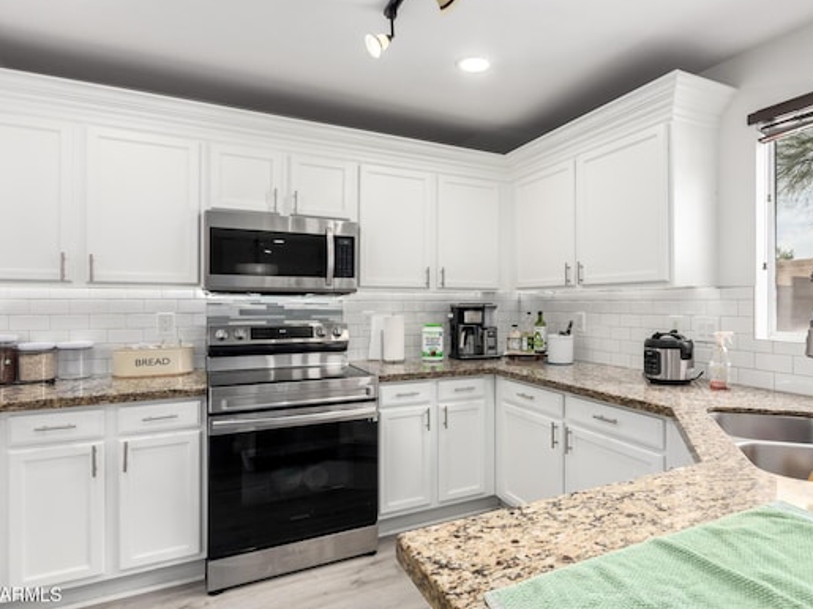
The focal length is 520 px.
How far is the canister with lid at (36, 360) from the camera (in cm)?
241.2
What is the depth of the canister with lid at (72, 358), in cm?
264.3
